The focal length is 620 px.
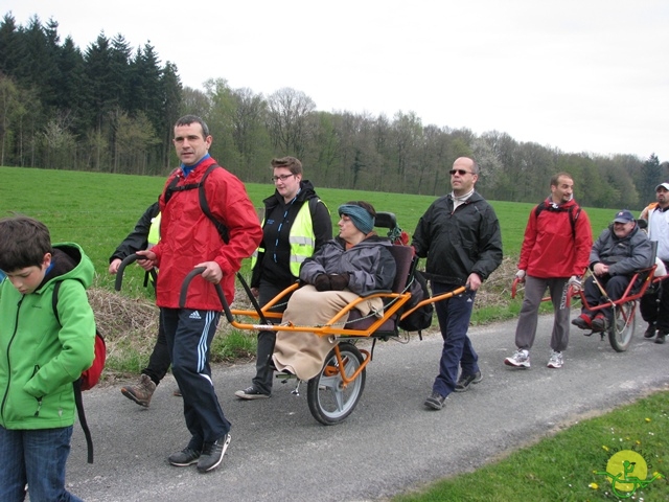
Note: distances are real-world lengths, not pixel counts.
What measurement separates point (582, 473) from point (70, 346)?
11.3ft

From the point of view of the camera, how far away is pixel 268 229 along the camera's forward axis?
562 cm

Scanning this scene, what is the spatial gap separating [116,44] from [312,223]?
7051 cm

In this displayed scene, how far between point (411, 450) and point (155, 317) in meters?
4.28

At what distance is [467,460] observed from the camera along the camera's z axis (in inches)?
180

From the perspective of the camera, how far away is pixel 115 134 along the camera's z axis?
63.6 m

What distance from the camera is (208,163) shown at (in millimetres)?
4250

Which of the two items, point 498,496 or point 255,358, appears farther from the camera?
point 255,358

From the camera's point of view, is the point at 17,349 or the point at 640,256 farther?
the point at 640,256

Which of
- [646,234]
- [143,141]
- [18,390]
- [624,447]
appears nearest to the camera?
[18,390]

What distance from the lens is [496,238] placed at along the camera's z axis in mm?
5902

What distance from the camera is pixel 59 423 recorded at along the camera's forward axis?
115 inches

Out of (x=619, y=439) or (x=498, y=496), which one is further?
(x=619, y=439)

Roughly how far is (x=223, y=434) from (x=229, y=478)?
11.3 inches

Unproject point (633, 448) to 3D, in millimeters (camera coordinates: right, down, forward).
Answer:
(2262, 1488, 4695)

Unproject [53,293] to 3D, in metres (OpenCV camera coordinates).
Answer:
(-1.32, 0.20, 2.93)

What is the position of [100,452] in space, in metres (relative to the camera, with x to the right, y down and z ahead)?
(-1.63, 1.41, 4.34)

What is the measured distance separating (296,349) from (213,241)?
3.67 feet

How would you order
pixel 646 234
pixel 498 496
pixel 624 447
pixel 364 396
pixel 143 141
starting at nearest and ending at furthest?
1. pixel 498 496
2. pixel 624 447
3. pixel 364 396
4. pixel 646 234
5. pixel 143 141

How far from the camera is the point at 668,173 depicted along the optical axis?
514 inches

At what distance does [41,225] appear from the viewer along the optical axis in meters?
2.98

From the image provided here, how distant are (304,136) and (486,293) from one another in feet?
223

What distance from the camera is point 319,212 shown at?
5543 mm
